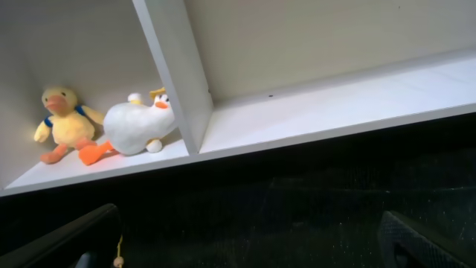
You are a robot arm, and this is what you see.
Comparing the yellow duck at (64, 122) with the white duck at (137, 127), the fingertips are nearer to the white duck.
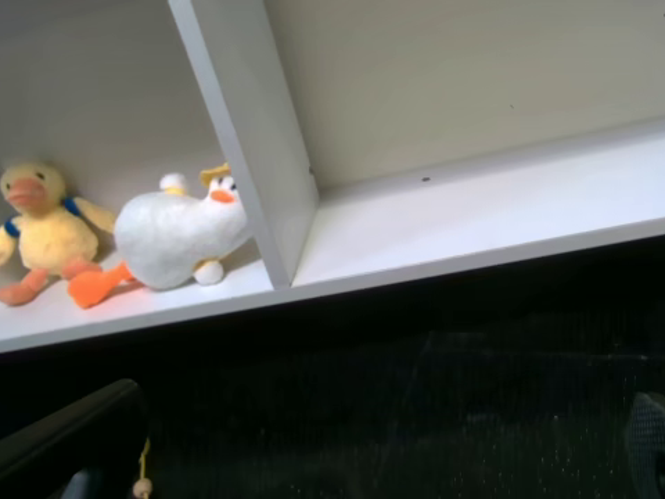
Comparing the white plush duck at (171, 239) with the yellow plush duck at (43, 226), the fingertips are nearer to the white plush duck.
